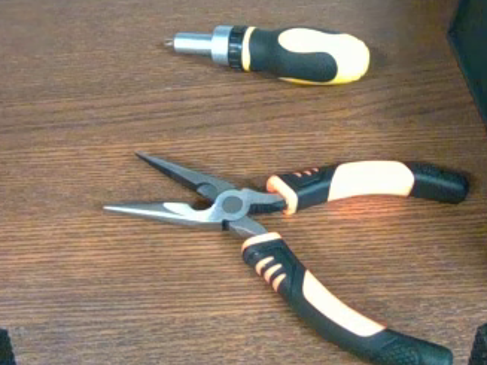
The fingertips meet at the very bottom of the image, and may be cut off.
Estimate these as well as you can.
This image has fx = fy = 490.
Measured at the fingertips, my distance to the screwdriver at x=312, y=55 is 188 millimetres.
